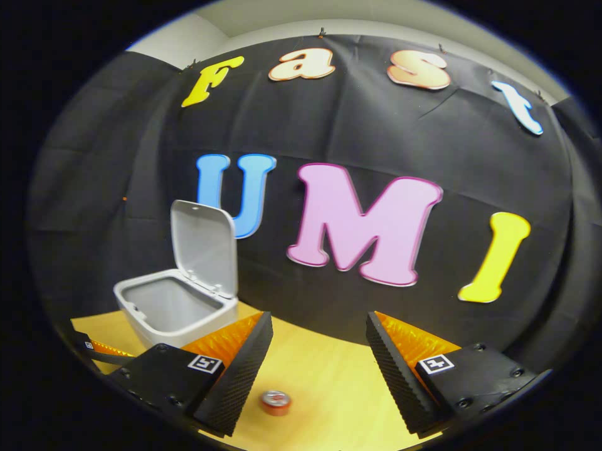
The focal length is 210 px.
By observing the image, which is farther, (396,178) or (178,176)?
(178,176)

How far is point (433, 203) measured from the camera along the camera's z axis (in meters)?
0.392

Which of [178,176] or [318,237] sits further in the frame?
[178,176]

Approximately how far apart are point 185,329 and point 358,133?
581 mm

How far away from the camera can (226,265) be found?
31.9 centimetres

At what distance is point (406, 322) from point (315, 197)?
48.8cm

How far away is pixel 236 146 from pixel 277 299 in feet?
1.944

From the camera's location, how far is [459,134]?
13.45 inches

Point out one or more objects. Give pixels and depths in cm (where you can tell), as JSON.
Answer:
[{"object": "bin", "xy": [175, 307], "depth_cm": 37.7}, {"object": "can", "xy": [276, 402]}]

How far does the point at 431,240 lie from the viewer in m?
0.406

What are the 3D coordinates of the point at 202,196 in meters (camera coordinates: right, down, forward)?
(-0.339, -0.112, 0.620)

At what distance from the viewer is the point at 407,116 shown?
15.31 inches

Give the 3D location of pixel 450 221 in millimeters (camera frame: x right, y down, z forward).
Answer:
(359, -15, 382)

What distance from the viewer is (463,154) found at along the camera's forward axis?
346 millimetres

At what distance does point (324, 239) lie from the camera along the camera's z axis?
0.511 meters

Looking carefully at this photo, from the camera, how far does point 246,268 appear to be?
0.645m

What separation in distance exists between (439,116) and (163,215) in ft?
3.301

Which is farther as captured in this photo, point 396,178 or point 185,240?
point 396,178
